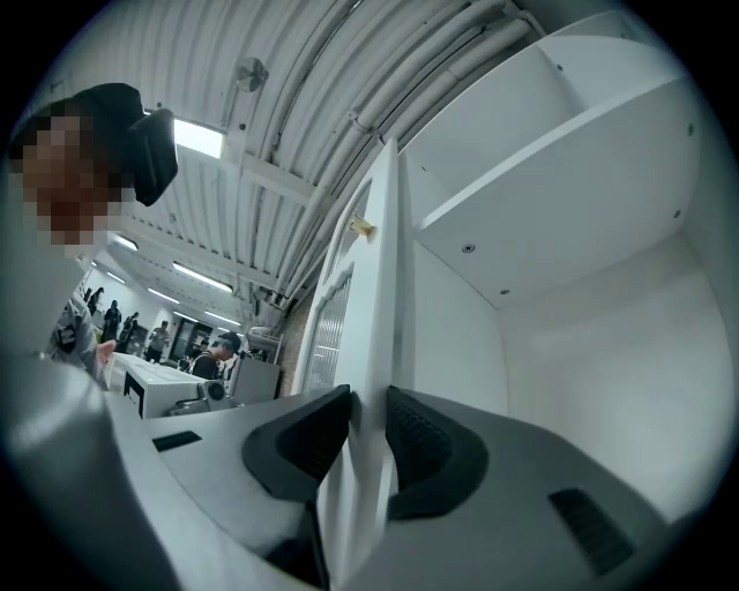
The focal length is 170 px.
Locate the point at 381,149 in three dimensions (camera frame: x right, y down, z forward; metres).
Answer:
(0.063, -0.821, 0.771)

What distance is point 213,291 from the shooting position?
3.284 meters

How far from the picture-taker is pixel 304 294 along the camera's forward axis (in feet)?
8.465

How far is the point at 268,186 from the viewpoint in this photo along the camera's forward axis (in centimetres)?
117.1

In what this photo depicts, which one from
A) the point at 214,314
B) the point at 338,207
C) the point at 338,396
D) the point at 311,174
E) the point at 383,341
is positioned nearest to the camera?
the point at 338,396

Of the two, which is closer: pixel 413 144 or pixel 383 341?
pixel 383 341

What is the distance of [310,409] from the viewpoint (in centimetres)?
7.2

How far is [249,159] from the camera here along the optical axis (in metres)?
1.043

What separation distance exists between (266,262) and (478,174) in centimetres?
287.0

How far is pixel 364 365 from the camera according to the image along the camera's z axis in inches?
4.37

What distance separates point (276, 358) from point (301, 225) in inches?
81.17

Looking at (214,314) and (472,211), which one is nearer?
(472,211)

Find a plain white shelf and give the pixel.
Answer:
[554, 151]

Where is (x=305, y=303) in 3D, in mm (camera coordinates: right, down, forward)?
(-882, 35, 2299)

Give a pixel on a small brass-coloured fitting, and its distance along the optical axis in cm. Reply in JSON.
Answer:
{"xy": [360, 227], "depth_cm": 16.0}

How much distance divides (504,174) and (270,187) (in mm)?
1648

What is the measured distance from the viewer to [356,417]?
0.101 m

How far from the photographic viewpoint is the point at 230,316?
4.077 metres

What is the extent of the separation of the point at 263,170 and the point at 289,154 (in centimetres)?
24.8
